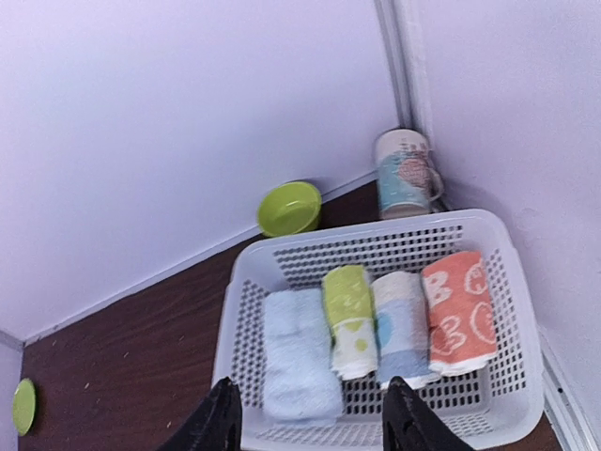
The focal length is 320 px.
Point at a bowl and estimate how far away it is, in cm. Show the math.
Location: (288, 210)
Endpoints: (257, 213), (320, 204)
Apparent span = √((320 − 257)² + (213 − 204)²) = 64 px
Real span ≈ 11.2 cm
Depth = focal length × real span ÷ apparent span = 320 × 11.2 ÷ 64 = 56.0 cm
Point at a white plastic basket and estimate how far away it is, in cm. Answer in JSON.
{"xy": [491, 406], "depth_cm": 28.4}
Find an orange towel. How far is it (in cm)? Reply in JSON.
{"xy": [455, 287], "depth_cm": 32.9}
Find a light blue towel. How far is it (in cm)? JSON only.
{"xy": [301, 389], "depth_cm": 33.9}
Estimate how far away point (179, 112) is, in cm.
40.3
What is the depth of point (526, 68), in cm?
21.2
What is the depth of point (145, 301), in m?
0.584
